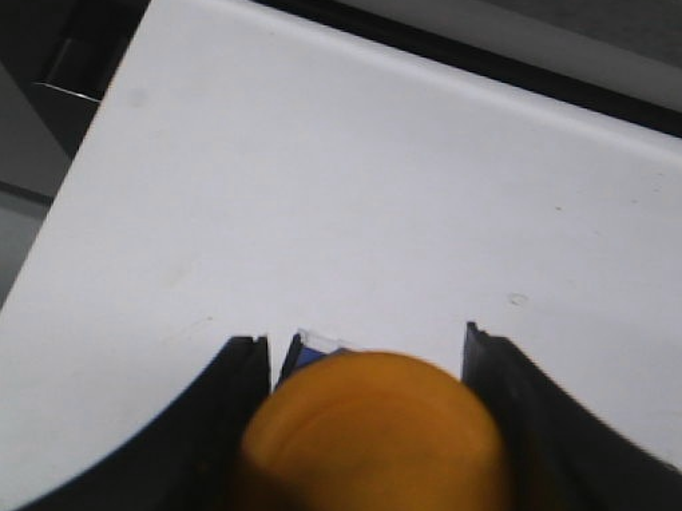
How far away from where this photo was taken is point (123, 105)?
0.331 m

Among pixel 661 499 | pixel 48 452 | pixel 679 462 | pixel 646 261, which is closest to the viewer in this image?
pixel 661 499

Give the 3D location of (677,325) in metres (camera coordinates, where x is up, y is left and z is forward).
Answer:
(-0.035, -0.169, 0.328)

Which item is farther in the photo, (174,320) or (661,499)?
(174,320)

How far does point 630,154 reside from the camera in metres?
0.351

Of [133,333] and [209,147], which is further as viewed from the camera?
[209,147]

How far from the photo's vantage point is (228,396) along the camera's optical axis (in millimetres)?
97

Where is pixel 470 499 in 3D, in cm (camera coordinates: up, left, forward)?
(-3.3, -1.8, 9.1)

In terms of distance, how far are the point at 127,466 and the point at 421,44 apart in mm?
317

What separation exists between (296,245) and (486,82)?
0.139 meters

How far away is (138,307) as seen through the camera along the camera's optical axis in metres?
0.307

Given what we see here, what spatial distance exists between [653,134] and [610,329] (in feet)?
0.377

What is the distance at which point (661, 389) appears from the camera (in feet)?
1.048

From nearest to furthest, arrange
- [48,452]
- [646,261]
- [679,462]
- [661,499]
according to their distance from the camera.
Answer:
[661,499] → [48,452] → [679,462] → [646,261]

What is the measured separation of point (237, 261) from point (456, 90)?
150mm

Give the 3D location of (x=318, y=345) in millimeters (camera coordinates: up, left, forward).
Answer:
(-42, 10, 311)

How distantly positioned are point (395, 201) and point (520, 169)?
0.071 meters

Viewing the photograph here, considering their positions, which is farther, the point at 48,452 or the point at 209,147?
the point at 209,147

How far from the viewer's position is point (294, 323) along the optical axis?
12.30 inches

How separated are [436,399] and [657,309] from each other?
27.4 centimetres

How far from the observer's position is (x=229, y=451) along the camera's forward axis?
0.096 metres

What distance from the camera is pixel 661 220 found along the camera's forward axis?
342mm

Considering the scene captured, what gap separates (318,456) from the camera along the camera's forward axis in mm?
93
